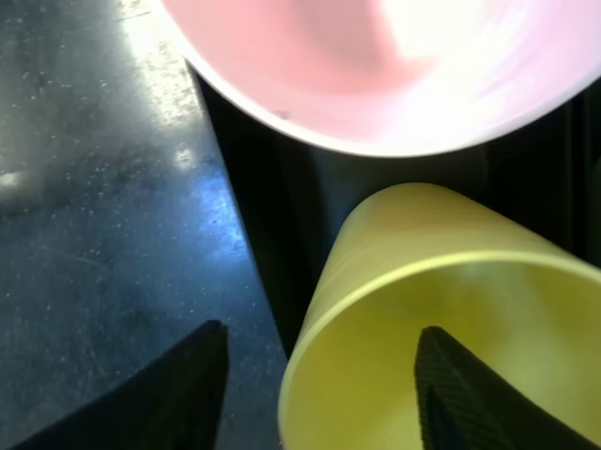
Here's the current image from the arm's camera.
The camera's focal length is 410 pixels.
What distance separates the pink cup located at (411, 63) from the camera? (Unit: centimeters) 13.2 cm.
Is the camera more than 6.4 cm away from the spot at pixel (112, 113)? yes
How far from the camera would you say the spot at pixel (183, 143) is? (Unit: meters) It's about 0.151 m away.
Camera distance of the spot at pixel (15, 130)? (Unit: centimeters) The spot at pixel (15, 130) sits about 15.3 cm away.
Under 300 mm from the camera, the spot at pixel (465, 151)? yes
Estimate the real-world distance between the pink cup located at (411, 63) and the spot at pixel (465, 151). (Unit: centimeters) About 3.8 cm apart.
